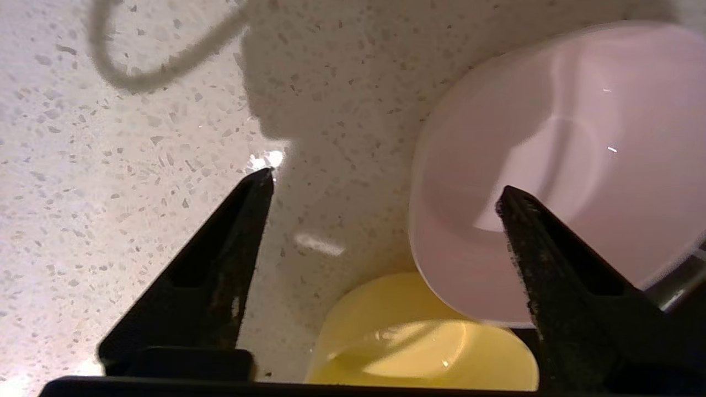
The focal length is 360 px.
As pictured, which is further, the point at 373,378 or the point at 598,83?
the point at 373,378

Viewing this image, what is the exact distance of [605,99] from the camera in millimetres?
172

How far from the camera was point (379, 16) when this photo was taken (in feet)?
0.517

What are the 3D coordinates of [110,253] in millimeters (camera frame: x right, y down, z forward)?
(-123, 26, 181)

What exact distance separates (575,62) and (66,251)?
26.1cm

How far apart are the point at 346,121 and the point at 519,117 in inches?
3.41

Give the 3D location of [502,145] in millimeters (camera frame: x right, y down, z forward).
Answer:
(76, -29, 185)

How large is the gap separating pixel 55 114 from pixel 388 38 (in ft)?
0.485

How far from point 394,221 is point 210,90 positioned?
11.3cm

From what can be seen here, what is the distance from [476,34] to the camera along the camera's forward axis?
0.164 metres

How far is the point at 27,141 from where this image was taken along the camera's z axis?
0.156 metres

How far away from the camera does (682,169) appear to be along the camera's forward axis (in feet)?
0.534

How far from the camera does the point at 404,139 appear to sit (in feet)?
0.599

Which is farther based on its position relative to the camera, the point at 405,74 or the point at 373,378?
the point at 373,378

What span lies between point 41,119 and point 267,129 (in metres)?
0.094

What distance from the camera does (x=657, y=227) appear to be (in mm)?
171

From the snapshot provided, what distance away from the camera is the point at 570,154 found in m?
0.189

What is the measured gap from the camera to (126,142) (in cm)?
16.3

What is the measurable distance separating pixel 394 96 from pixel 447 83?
0.026 meters

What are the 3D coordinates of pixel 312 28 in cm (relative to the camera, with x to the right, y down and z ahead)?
(-1.8, -7.5, 15.6)
